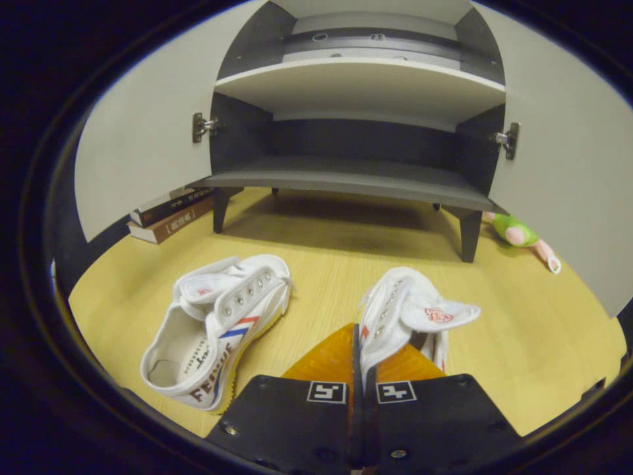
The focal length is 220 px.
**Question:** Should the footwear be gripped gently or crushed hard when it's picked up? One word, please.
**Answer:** Gently

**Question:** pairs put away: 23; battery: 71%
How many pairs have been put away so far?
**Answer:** 23 pairs

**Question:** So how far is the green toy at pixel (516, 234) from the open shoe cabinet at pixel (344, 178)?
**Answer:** 33.9 centimetres.

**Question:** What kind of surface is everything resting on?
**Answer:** Everything rests on a light yellowish, wood-look surface.

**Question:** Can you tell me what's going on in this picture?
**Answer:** A gripper with orange fingers reaches toward a pair of white sneakers in front of an open cabinet, with books on the left and a green and pink object on the right.

